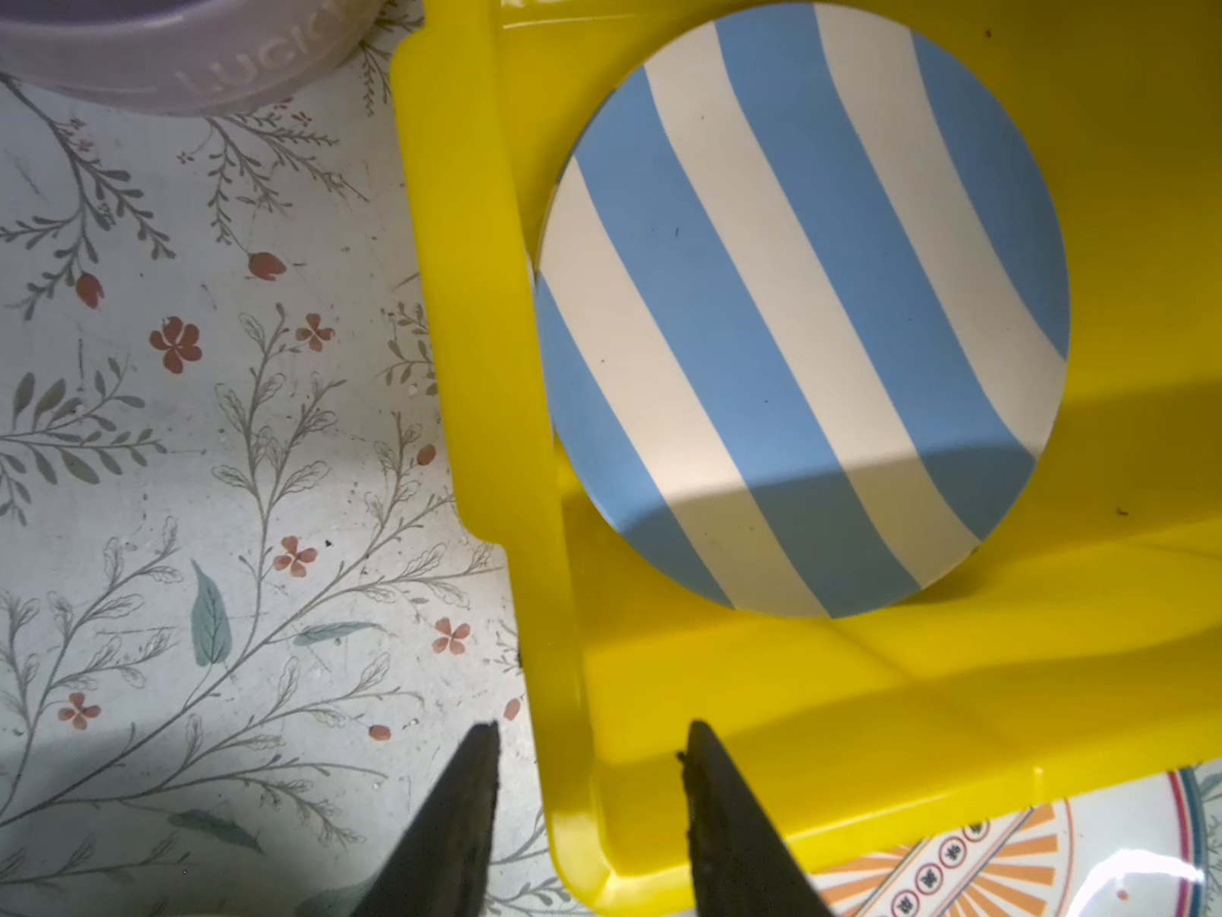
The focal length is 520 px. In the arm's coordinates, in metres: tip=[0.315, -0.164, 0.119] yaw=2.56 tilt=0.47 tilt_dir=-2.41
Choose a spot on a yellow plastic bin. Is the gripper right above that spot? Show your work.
Yellow plastic bin: at (1112, 651)
Where the gripper would land: (575, 730)
Gap right in the image ≈ 0.160 m
Gap up in the image ≈ -0.004 m
Image right, in the arm's axes = (cos(yaw), sin(yaw)) = (cos(2.56), sin(2.56)) = (-0.836, 0.549)
Image up, in the arm's axes = (-sin(yaw), cos(yaw)) = (-0.549, -0.836)
Move = gap right × image right + gap up × image up = 0.160 × (-0.836, 0.549) + (-0.004) × (-0.549, -0.836) = (-0.132, 0.091) m
Target = tip + move = (0.315, -0.164) + (-0.132, 0.091) = (0.183, -0.073) m
Distance to move = √((-0.132)² + 0.091²) = 0.160 m
Lined up (within 0.02 m)? 0.160 ≥ 0.02, so no
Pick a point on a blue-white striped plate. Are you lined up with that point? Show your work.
Blue-white striped plate: at (801, 284)
Where the gripper would land: (575, 730)
Gap right in the image ≈ 0.093 m
Gap up in the image ≈ 0.108 m
Image right, in the arm's axes = (cos(yaw), sin(yaw)) = (cos(2.56), sin(2.56)) = (-0.836, 0.549)
Image up, in the arm's axes = (-sin(yaw), cos(yaw)) = (-0.549, -0.836)
Move = gap right × image right + gap up × image up = 0.093 × (-0.836, 0.549) + 0.108 × (-0.549, -0.836) = (-0.137, -0.039) m
Target = tip + move = (0.315, -0.164) + (-0.137, -0.039) = (0.178, -0.203) m
Distance to move = √((-0.137)² + (-0.039)²) = 0.142 m
Lined up (within 0.02 m)? 0.142 ≥ 0.02, so no
